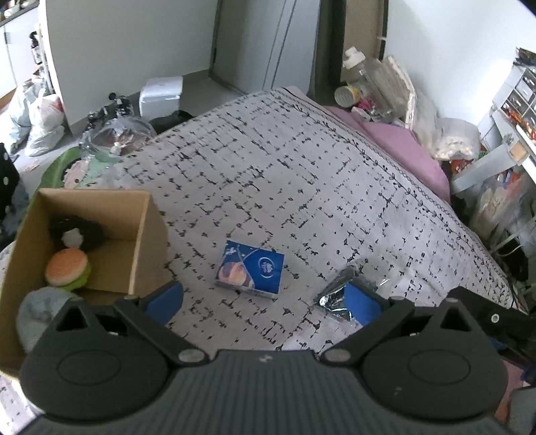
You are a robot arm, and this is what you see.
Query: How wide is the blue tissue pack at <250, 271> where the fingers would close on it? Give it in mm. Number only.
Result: 67
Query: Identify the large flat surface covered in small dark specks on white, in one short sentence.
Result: It is a surface covered with a white, dark-patterned cloth.
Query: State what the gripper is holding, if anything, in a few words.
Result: Nothing; it is empty.
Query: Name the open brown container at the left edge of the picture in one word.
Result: Box
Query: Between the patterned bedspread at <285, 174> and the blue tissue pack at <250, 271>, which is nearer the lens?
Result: blue tissue pack
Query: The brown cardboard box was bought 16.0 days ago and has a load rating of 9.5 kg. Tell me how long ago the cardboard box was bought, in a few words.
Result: 16.0 days ago
